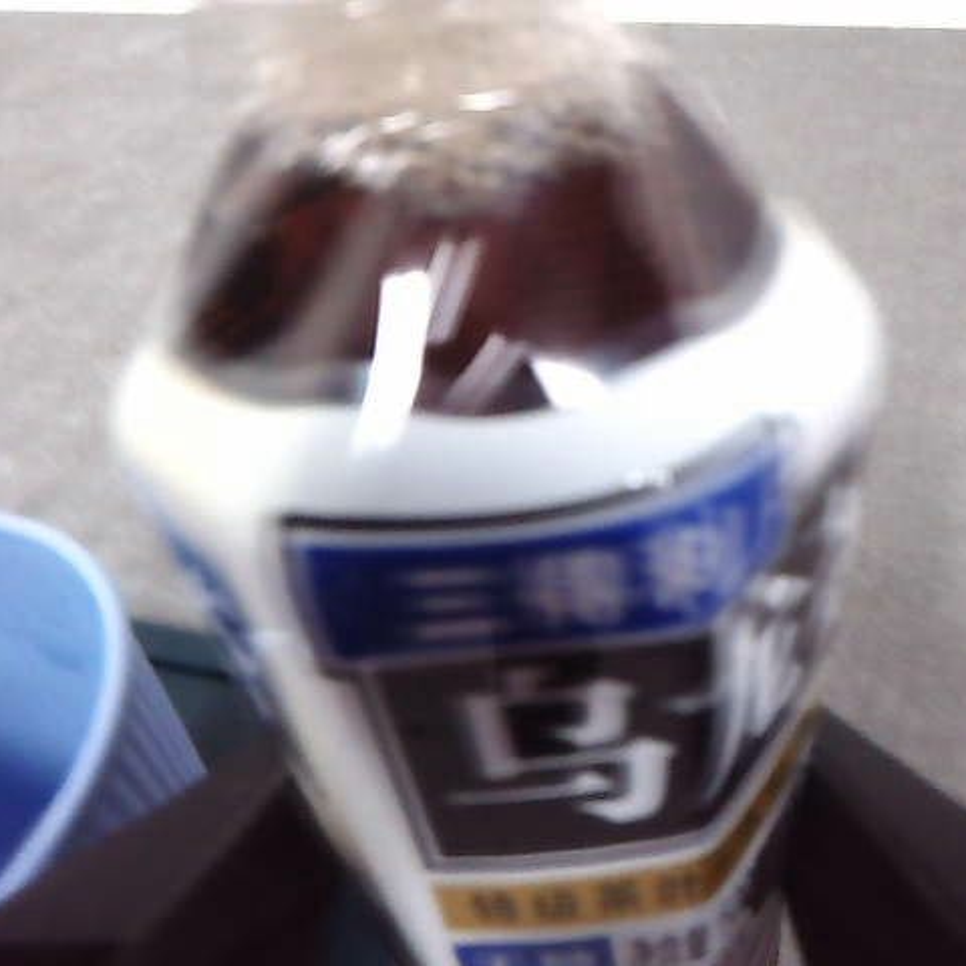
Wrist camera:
### Align with the cup: left or right?
The cup lies to the gripper's left.

### In the tool frame, what is the left/right and up/down move toward the bottle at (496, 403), in millimeters?
For the TCP to aim directly at the bottle, the required in-plane correction is 7 mm left and 48 mm up.

### What's the gripper-frame vertical offset between the gripper's line and the cup, in millimeters?
Measured in the wrist cam image, the cup's vertical distance from the end effector's aim line is 38 mm down.

